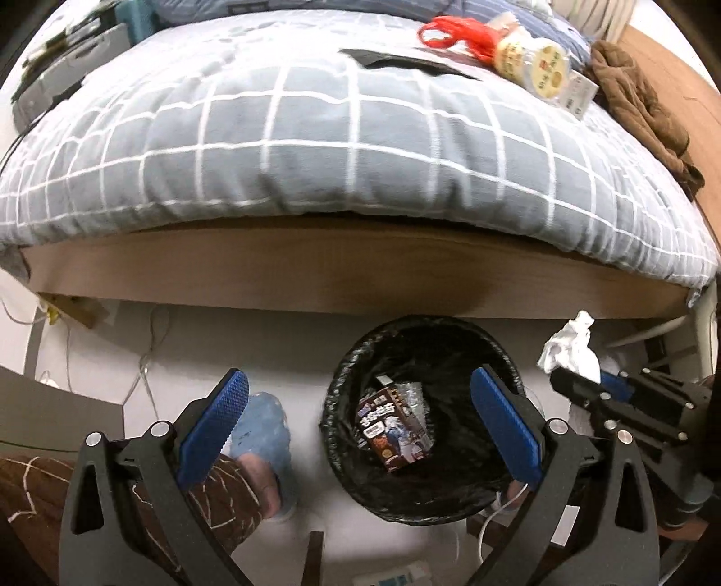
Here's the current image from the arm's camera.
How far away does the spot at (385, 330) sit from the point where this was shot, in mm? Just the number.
346
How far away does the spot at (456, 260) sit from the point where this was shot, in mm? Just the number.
244
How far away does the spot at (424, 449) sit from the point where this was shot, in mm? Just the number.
439
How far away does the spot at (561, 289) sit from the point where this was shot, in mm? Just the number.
289
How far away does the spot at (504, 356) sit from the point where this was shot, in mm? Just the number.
345
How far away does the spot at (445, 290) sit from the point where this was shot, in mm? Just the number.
296
